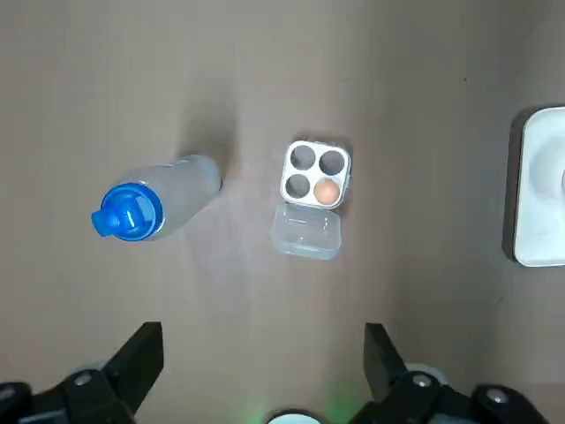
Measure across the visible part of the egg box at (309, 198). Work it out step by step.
Physical span: about 9.5 cm
Edges: (282, 195), (339, 203)
Span in pixels = sqrt((339 - 282)^2 + (203 - 195)^2) = 58 px
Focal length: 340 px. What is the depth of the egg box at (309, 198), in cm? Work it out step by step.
Depth = focal length * physical span / span in pixels = 340 * 9.5 / 58 = 55.7 cm
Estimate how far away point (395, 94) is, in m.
0.548
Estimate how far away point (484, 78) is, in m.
0.535
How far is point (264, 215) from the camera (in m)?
0.608
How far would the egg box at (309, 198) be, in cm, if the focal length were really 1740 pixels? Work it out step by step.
Depth = focal length * physical span / span in pixels = 1740 * 9.5 / 58 = 285.0 cm
